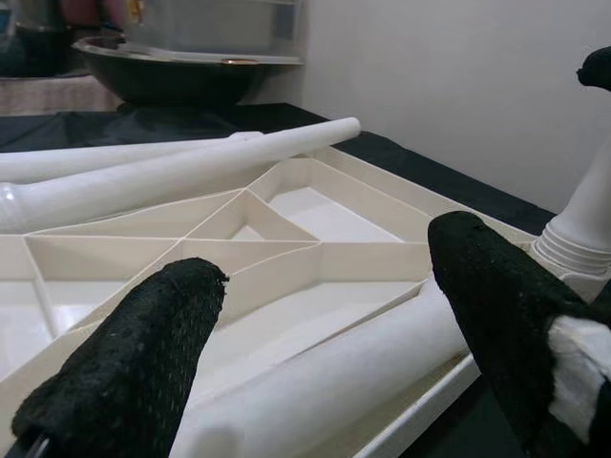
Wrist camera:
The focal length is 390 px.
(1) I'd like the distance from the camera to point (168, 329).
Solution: 7.0 centimetres.
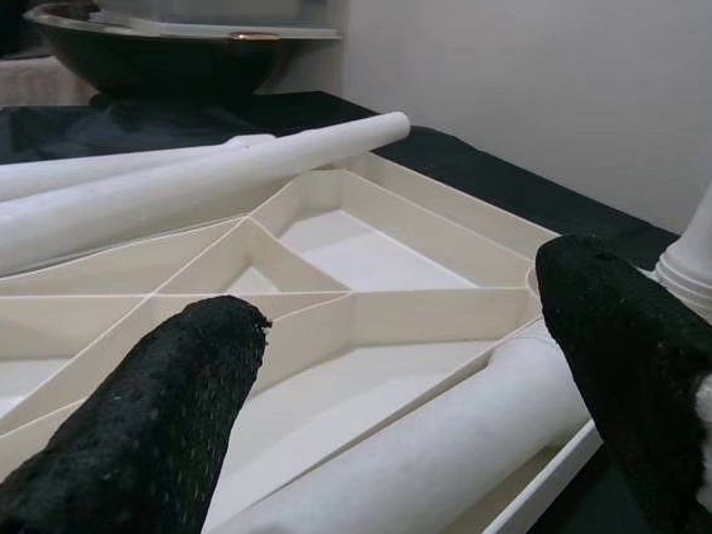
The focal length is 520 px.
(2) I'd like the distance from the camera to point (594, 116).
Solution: 49.6 centimetres.
